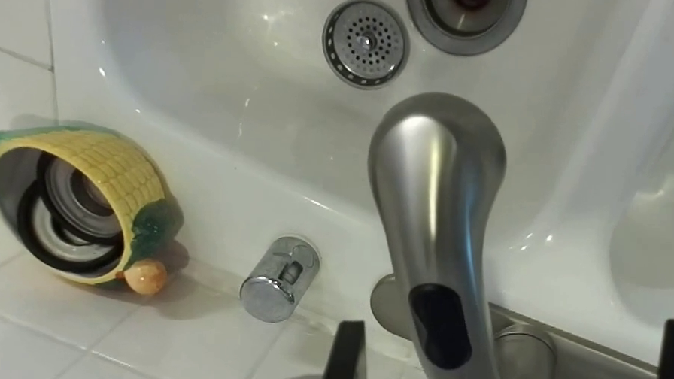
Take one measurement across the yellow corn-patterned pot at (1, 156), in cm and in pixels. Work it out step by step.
Physical size ≈ 11.6 cm
Edges: (52, 270), (76, 126)
Size in pixels = sqrt((76 - 52)^2 + (270 - 126)^2) = 146 px
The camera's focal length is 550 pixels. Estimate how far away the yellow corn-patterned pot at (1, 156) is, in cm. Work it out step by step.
Depth = focal length * physical size / size in pixels = 550 * 11.6 / 146 = 43.7 cm
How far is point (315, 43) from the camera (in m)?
0.54
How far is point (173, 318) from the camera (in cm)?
45.5
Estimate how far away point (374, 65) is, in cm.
54.2
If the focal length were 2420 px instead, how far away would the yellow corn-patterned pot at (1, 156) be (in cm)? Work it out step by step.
Depth = focal length * physical size / size in pixels = 2420 * 11.6 / 146 = 192.3 cm
